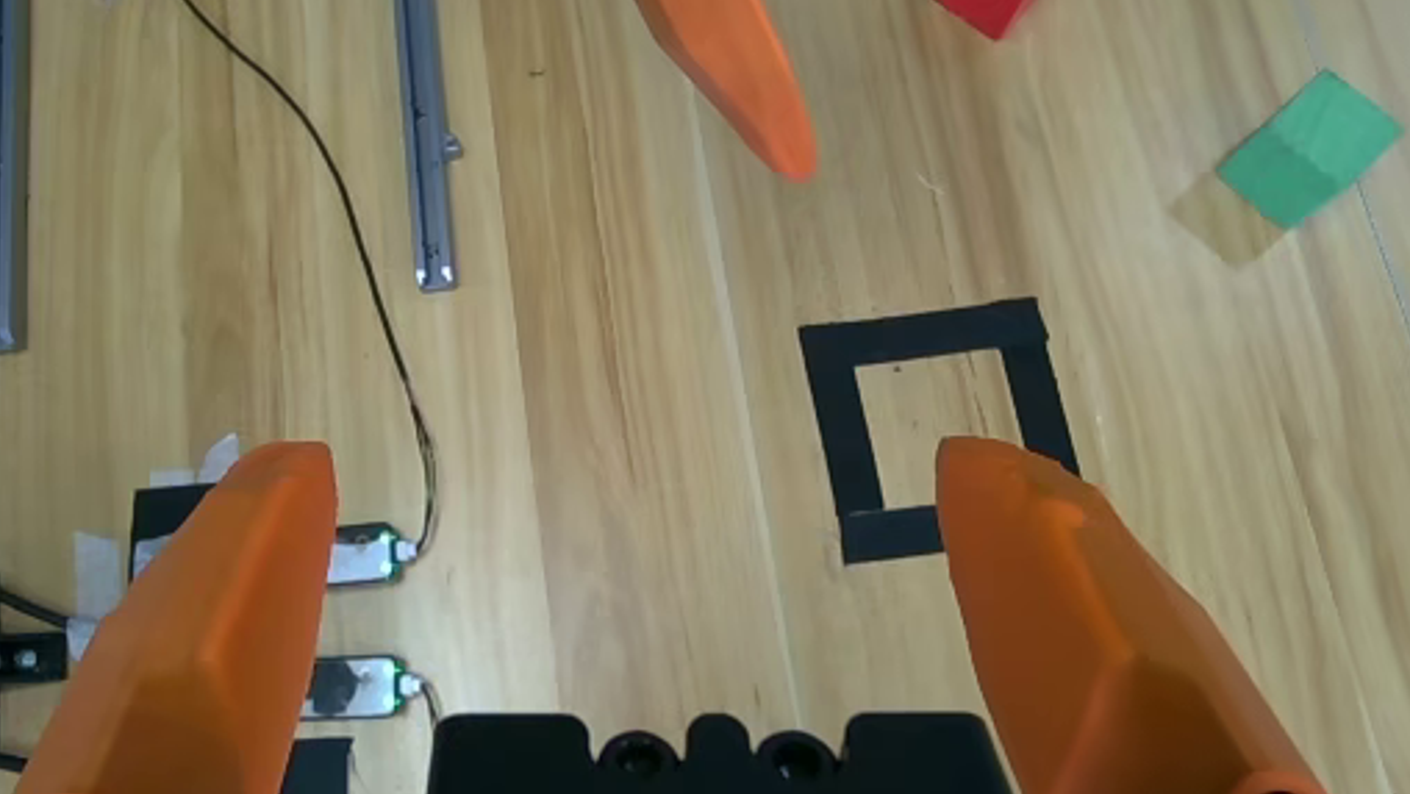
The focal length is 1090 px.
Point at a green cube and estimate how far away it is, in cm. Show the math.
Position in the image: (1330, 131)
Edges: (1277, 118), (1345, 187)
Size in the image = √((1345 − 1277)² + (187 − 118)²) = 97 px
True size ≈ 3.8 cm
Depth = focal length × true size ÷ size in the image = 1090 × 3.8 ÷ 97 = 42.7 cm
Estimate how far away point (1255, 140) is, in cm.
44.8
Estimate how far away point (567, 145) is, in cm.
48.6
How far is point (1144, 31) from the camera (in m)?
0.496
